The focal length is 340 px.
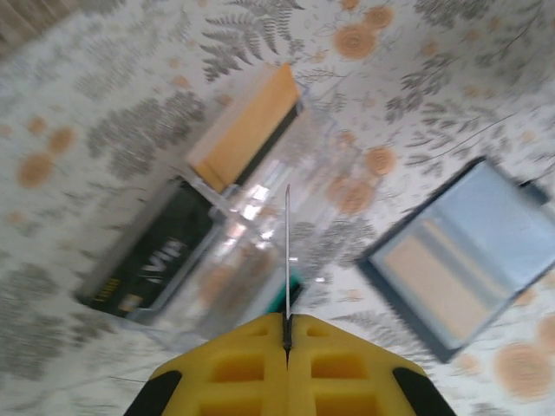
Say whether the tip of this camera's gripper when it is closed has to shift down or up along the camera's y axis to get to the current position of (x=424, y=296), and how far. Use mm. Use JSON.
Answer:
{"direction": "down", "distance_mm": 37}

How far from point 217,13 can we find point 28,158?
265mm

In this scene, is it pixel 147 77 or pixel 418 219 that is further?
pixel 147 77

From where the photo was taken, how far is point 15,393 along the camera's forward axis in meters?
0.29

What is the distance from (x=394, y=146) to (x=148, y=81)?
0.27 m

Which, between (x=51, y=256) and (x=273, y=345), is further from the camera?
(x=51, y=256)

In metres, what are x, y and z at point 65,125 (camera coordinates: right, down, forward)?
(-0.235, -0.091, 0.365)

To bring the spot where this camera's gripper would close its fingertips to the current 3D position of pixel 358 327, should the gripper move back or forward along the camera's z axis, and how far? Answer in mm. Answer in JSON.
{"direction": "forward", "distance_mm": 185}

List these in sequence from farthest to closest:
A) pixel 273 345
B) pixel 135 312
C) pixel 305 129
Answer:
pixel 305 129, pixel 135 312, pixel 273 345

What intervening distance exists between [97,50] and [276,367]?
0.45 m

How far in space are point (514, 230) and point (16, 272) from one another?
1.483 ft

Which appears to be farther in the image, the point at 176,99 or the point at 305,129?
the point at 176,99

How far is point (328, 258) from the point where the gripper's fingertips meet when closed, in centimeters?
20.7

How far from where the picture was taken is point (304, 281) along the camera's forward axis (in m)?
0.29

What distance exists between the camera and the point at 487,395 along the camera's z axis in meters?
0.26

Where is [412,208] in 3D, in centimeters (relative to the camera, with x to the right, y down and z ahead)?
(11.9, 0.0, 30.3)

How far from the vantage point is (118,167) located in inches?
13.52

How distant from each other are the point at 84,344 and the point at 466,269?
333mm

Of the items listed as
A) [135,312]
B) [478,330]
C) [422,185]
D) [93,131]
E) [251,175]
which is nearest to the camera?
[135,312]

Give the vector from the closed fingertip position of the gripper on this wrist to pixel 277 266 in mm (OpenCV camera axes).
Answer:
(-5, 17, 204)

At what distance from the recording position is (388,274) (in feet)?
0.92

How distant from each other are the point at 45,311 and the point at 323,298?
9.96 inches

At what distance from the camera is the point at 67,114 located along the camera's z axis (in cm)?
36.9

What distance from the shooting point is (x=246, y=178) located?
0.24 meters

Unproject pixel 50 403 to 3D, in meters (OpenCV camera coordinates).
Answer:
(-0.194, 0.165, 0.283)

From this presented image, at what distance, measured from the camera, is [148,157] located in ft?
1.13

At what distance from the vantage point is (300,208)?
0.31 meters
